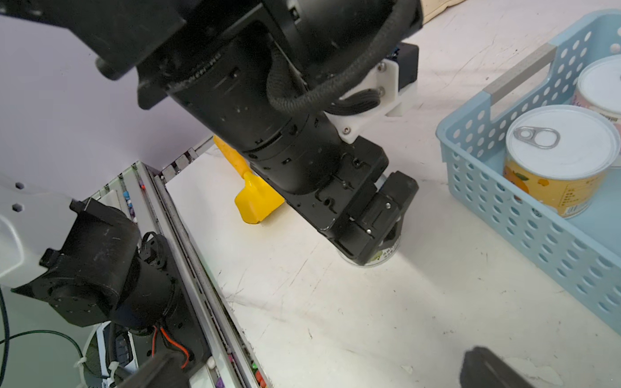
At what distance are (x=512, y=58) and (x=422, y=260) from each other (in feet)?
0.996

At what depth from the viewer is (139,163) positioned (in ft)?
1.907

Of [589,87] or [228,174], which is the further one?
[228,174]

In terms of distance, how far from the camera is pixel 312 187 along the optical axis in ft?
0.660

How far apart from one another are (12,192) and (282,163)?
21.5 cm

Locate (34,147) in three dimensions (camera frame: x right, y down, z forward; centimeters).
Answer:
(-44.5, -7.0, 49.7)

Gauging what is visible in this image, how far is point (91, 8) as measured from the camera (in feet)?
0.318

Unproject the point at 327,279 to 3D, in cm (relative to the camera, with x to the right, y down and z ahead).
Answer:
(1.8, 8.3, 31.5)

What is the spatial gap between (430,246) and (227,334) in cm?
23.0

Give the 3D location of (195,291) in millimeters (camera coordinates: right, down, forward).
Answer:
(-138, 109, 365)

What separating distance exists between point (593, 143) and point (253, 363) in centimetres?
34.8

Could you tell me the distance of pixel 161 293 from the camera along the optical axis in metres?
0.338

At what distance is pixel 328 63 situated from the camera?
0.124 metres

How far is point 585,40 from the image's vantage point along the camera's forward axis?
0.284 m

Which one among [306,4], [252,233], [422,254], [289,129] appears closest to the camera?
[306,4]

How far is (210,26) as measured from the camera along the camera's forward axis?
0.403 ft

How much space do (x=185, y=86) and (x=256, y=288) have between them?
0.254 m

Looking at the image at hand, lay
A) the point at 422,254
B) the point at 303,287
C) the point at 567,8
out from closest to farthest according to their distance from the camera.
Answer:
the point at 422,254 → the point at 303,287 → the point at 567,8

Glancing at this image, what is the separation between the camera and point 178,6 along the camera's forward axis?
110 mm

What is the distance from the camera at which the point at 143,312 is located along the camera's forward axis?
1.055 ft

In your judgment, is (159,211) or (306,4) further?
(159,211)

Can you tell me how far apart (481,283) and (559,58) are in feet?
0.705

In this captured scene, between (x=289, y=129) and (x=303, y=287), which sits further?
(x=303, y=287)
